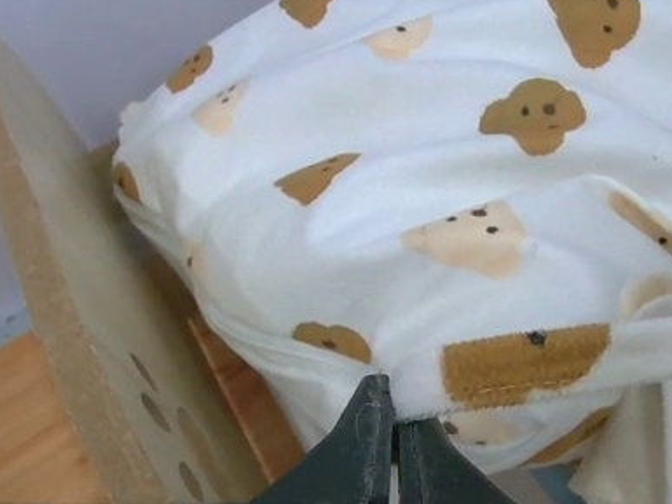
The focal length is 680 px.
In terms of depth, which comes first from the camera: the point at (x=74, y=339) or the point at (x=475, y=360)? point at (x=475, y=360)
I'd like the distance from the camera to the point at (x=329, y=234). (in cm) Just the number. 24.3
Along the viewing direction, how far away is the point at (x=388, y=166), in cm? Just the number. 25.2
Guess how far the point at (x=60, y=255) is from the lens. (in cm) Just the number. 21.8
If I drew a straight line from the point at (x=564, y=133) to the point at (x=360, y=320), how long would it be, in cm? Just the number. 9.6
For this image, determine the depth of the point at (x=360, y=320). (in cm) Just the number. 23.8
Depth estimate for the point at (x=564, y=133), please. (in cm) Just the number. 23.5
